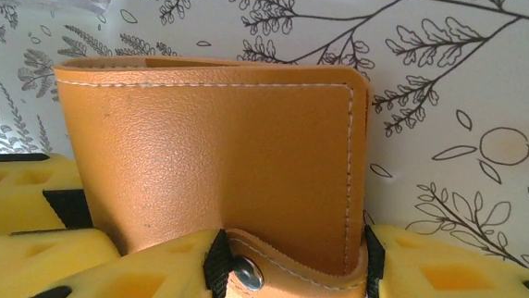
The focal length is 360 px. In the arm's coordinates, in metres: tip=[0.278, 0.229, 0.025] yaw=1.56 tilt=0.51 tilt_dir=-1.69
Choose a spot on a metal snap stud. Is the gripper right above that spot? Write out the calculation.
Metal snap stud: pixel (246, 271)
Spot straight below the gripper: (294, 242)
Offset right in the image ≈ -0.007 m
Offset up in the image ≈ -0.002 m
Image right, in the arm's axes = (cos(yaw), sin(yaw)) = (cos(1.56), sin(1.56)) = (0.011, 1.000)
Image up, in the arm's axes = (-sin(yaw), cos(yaw)) = (-1.000, 0.011)
Move = offset right × image right + offset up × image up = -0.007 × (0.011, 1.000) + (-0.002) × (-1.000, 0.011) = (0.002, -0.007) m
Goal = tip + move = (0.278, 0.229) + (0.002, -0.007) = (0.280, 0.222) m
Distance to move = √(0.002² + (-0.007)²) = 0.007 m
Lined up (within 0.02 m)? 0.007 < 0.02, so yes
